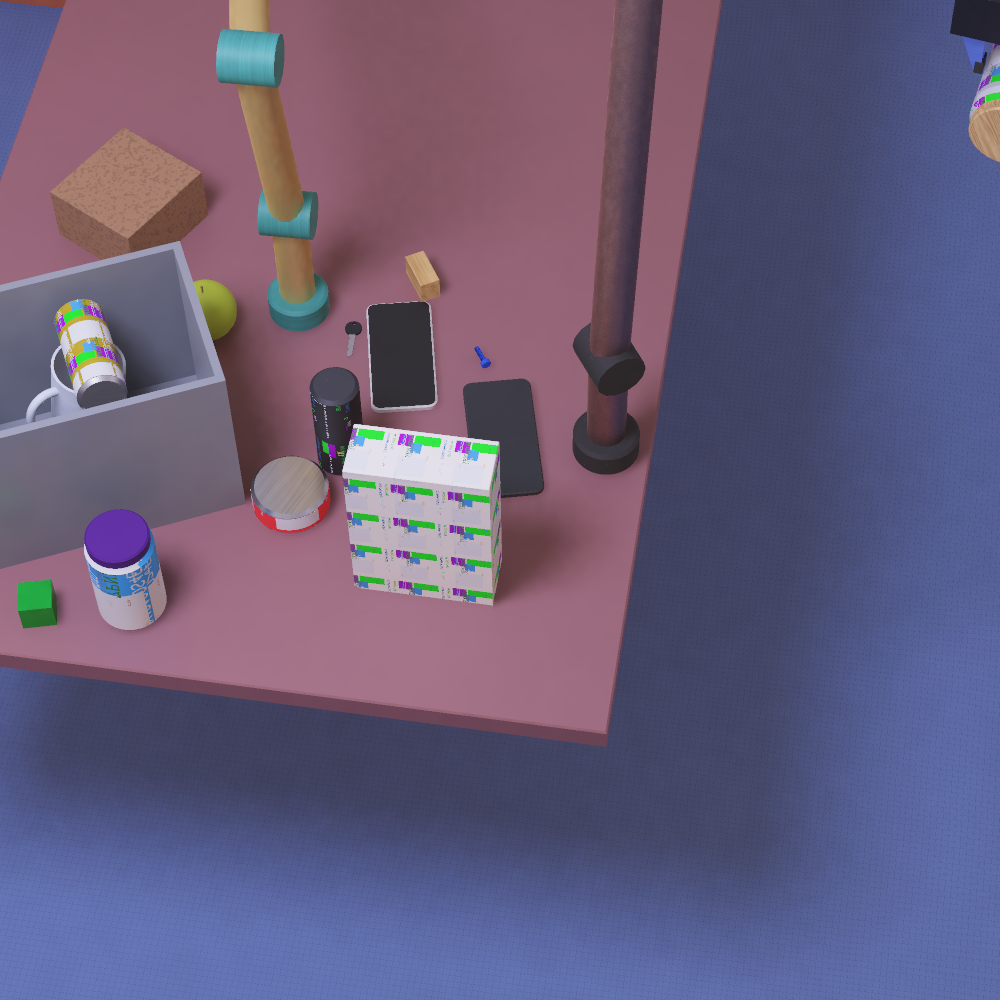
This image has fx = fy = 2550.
(1) how far between the box @ 129,198 and the jar @ 124,569
Solution: Approximately 0.55 meters.
(2) From where this photo was taken, how far away is the block @ 422,276?
Solution: Approximately 2.95 meters.
(3) What's the 3D distance the block @ 422,276 to the spot at pixel 137,761?
Solution: Approximately 0.83 meters.
(4) what depth is the spot at pixel 271,447 at
Solution: Approximately 2.85 meters.
(5) How far is the box @ 129,198 from me, looking through this camera?
Solution: Approximately 2.97 meters.
(6) The spot at pixel 412,586 is how far from the spot at pixel 271,447?
Solution: Approximately 0.26 meters.
